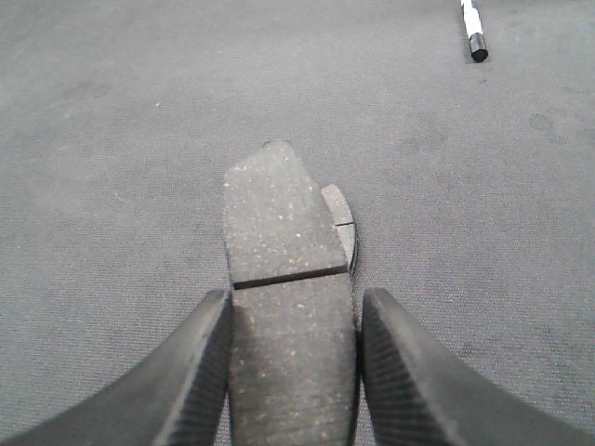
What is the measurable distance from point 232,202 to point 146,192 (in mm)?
349

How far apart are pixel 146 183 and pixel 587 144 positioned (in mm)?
415

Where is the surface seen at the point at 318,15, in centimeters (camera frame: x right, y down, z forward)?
(3.4, -27.5, 65.3)

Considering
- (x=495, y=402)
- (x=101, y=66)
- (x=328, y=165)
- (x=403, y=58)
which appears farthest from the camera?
(x=101, y=66)

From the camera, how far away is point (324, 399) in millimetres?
109

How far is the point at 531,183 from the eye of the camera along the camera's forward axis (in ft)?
1.27

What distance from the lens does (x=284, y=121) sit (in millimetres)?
504

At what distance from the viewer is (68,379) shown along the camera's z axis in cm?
34.4

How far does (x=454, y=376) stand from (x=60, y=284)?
1.315 feet

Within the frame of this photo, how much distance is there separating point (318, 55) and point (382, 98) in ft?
0.43

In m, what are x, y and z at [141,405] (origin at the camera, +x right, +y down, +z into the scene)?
(-0.023, 0.030, 0.070)

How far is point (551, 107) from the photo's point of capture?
446mm

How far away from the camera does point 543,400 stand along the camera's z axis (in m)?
0.28

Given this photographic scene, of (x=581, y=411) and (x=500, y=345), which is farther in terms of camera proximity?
(x=500, y=345)

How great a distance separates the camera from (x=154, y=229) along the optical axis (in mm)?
428

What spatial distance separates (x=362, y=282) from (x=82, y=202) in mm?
298

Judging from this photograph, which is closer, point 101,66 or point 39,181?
point 39,181

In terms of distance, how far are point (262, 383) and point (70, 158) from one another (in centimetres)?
49.0

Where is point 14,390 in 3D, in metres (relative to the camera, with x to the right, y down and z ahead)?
(-0.208, 0.135, 0.346)

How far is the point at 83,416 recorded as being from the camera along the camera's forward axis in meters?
0.07

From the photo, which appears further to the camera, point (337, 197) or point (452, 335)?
point (337, 197)

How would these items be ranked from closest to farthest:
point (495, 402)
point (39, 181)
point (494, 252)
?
point (495, 402) < point (494, 252) < point (39, 181)

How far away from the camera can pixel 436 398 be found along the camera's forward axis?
71 millimetres
